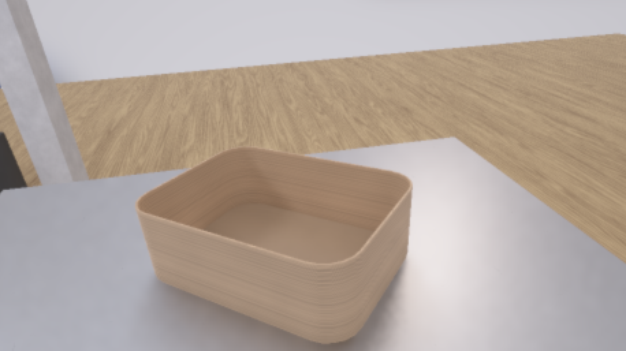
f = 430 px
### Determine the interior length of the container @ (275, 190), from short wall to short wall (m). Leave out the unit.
0.190

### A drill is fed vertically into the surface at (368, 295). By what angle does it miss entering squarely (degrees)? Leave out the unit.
90

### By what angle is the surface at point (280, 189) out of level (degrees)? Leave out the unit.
90

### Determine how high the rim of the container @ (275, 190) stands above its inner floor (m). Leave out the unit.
0.064

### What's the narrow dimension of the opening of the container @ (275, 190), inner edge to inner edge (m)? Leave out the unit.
0.142

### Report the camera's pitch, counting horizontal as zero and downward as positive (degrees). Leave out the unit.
25

